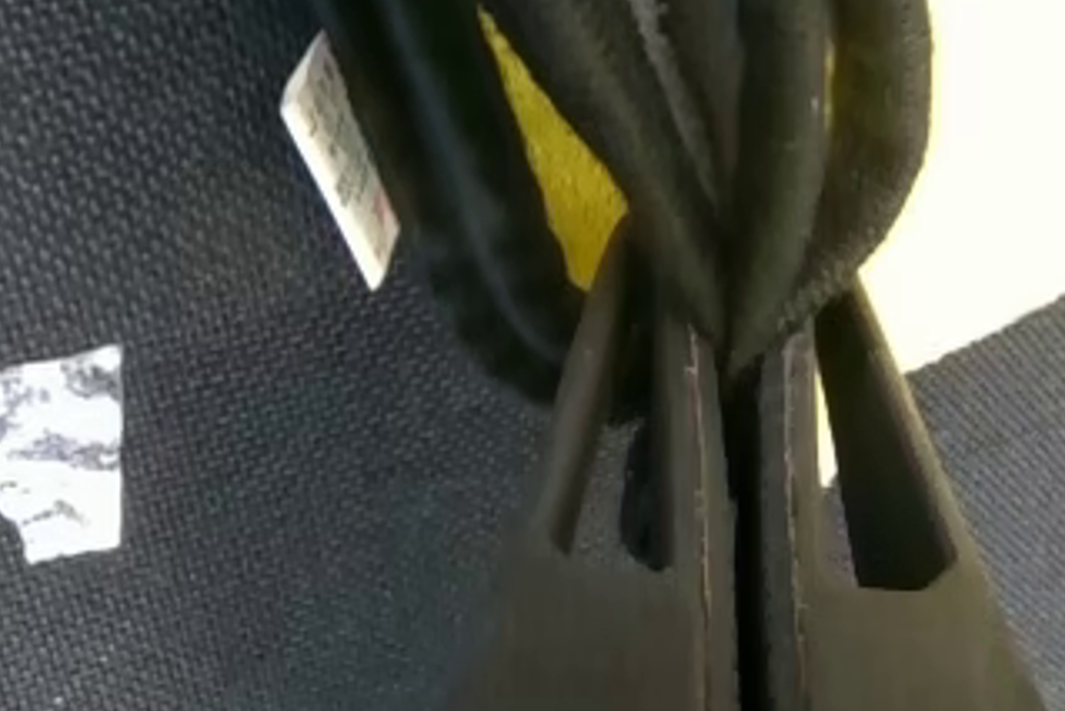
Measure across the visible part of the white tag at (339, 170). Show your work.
True size ≈ 2.7 cm
Opposite edges: (297, 61), (383, 282)
Apparent size = sqrt((383 - 297)^2 + (282 - 61)^2) = 237 px
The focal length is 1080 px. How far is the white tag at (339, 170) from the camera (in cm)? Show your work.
Distance = focal length * true size / apparent size = 1080 * 2.7 / 237 = 12.3 cm
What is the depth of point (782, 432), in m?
0.102
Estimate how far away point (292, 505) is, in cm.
13.2
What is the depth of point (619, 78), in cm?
10.8
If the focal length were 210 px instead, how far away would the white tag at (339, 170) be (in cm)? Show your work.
Distance = focal length * true size / apparent size = 210 * 2.7 / 237 = 2.4 cm
